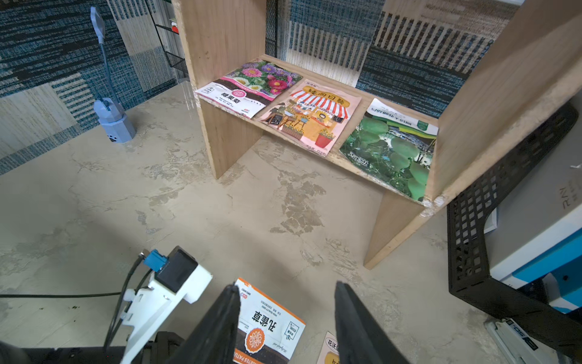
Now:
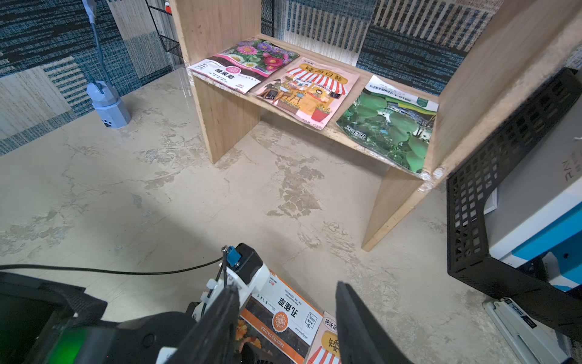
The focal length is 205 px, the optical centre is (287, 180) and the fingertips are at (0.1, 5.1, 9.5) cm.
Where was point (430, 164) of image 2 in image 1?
[431, 191]
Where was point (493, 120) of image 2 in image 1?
[492, 157]
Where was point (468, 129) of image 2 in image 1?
[468, 163]
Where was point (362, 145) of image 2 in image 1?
[364, 172]
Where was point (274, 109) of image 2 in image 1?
[278, 134]
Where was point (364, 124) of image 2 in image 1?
[366, 150]
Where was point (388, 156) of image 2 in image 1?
[390, 184]
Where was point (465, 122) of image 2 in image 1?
[465, 154]
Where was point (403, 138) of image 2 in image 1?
[404, 164]
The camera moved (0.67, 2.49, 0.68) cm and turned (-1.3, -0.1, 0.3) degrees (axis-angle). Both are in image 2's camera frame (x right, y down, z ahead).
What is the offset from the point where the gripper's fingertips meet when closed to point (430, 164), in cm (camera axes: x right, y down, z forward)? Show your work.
In image 1: (431, 191)
Lens distortion: small, but non-square pixels can throw off triangulation
Depth by eye ≈ 25.4 cm
Right of the camera ≈ 17.8 cm
Down from the camera ≈ -1.8 cm
From the fingertips = (right, down, depth) - fingertips = (17.8, -1.8, 25.4) - (0.1, 5.1, 9.5) = (17.7, -6.9, 15.9) cm
If I closed now, would that point be between the fingertips? no
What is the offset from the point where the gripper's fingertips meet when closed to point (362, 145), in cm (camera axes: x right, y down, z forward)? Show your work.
In image 1: (364, 172)
Lens distortion: small, but non-square pixels can throw off triangulation
Depth by eye ≈ 26.3 cm
Right of the camera ≈ 9.6 cm
Down from the camera ≈ -4.1 cm
From the fingertips = (right, down, depth) - fingertips = (9.6, -4.1, 26.3) - (0.1, 5.1, 9.5) = (9.5, -9.2, 16.8) cm
If I closed now, would that point be between the fingertips? no
